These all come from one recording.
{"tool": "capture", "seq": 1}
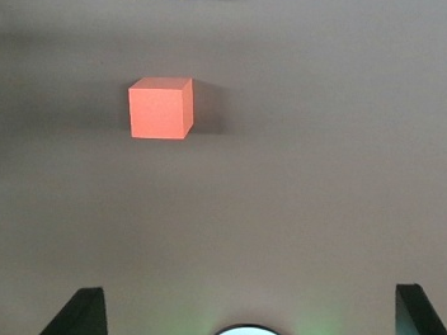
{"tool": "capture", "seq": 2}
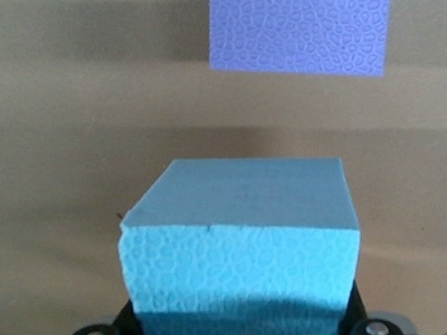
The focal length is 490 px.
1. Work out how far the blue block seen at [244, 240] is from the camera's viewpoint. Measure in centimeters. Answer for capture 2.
About 12.2 centimeters.
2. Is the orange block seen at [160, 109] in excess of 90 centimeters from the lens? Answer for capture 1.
No.
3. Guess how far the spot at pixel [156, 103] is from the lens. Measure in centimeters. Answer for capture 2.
About 23.4 centimeters.
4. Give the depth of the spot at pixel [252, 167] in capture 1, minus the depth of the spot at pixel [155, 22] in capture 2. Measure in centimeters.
43.8 centimeters.
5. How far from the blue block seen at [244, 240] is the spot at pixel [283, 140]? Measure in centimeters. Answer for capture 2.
About 11.7 centimeters.
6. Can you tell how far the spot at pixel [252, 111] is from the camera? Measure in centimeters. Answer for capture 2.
About 22.9 centimeters.
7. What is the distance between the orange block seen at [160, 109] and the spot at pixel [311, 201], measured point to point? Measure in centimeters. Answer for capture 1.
About 24.0 centimeters.
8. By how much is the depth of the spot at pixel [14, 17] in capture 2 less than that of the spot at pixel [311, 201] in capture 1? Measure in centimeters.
43.7 centimeters.
